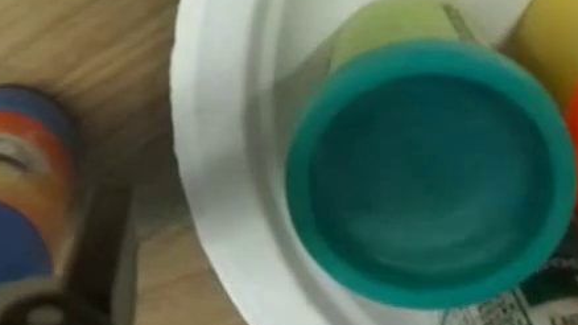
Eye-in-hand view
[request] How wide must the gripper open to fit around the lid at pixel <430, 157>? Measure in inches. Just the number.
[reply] 1.9
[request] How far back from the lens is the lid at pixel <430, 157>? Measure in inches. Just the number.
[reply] 6.8
